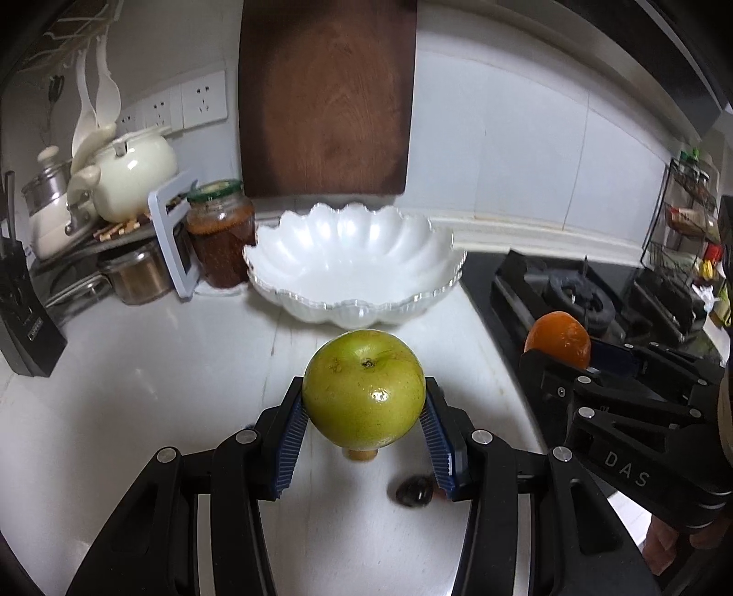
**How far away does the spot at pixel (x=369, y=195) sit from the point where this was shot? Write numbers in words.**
eighteen inches

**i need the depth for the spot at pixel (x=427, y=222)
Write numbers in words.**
sixteen inches

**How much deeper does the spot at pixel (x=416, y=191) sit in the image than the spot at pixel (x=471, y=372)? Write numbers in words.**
seven inches

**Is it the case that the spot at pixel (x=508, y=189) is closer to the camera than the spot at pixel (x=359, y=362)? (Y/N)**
N

